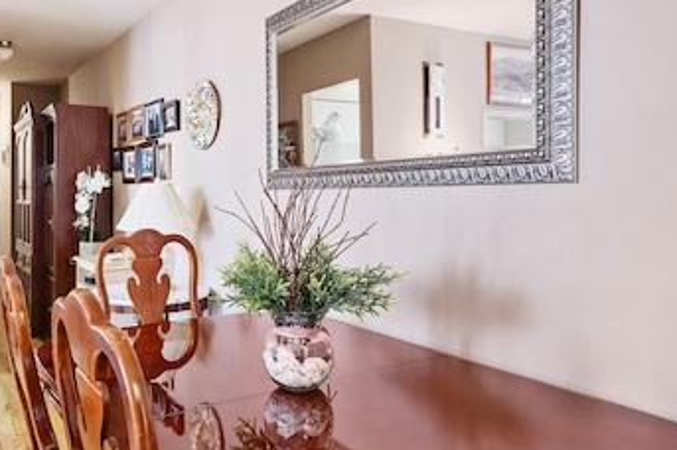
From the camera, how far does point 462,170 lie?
5.39ft

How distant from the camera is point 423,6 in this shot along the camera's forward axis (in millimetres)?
1741

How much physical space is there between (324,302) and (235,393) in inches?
11.1

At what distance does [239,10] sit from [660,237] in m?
2.06

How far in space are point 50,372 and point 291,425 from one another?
0.61m

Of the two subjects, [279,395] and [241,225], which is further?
[241,225]

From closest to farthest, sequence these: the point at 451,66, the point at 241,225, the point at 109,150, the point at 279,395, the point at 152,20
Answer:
the point at 279,395
the point at 451,66
the point at 241,225
the point at 152,20
the point at 109,150

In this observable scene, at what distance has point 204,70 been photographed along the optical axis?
2968mm

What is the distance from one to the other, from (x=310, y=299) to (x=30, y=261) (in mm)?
4390

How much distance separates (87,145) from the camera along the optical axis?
4300mm

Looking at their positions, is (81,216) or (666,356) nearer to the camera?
(666,356)

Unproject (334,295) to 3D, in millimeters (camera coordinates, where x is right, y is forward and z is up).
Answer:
(-20, 1232, -149)

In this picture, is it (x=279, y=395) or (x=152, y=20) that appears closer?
(x=279, y=395)

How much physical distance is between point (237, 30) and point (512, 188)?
170 cm

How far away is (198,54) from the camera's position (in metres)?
3.03

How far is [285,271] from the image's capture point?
1240mm

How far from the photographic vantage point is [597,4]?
4.46 feet

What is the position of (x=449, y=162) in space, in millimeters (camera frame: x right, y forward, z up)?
(297, 1675, 183)

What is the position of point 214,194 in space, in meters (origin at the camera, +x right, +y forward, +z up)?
(-0.69, 2.96, 0.17)

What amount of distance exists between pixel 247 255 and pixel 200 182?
1906mm

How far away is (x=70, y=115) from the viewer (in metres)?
4.22

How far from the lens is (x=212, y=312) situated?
287cm

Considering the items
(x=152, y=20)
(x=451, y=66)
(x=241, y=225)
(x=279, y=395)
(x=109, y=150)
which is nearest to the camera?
(x=279, y=395)
